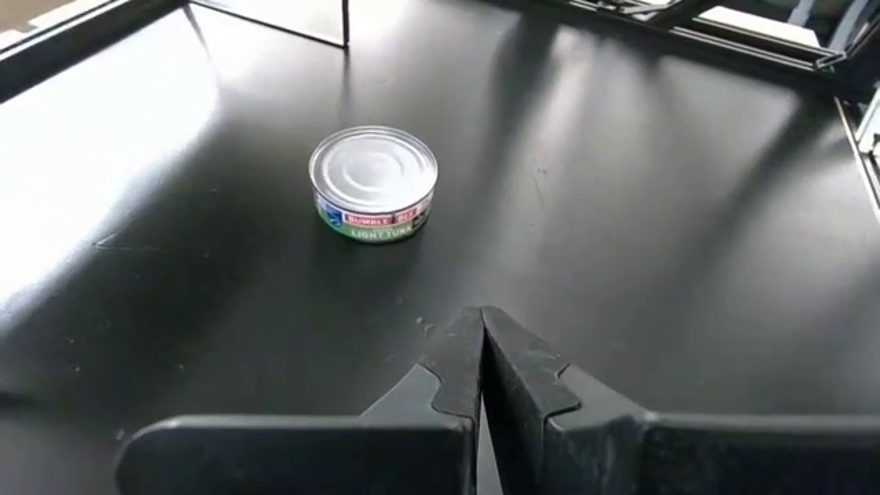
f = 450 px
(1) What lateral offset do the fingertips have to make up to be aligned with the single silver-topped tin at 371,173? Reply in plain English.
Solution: Compared with the fingertips, the single silver-topped tin at 371,173 sits off to the side by 5.8 centimetres to the left.
